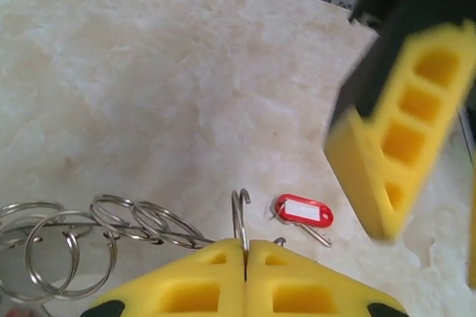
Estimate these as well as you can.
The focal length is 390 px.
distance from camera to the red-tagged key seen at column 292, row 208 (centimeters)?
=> Close to 30.9 centimeters.
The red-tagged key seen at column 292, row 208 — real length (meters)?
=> It's 0.049 meters long.
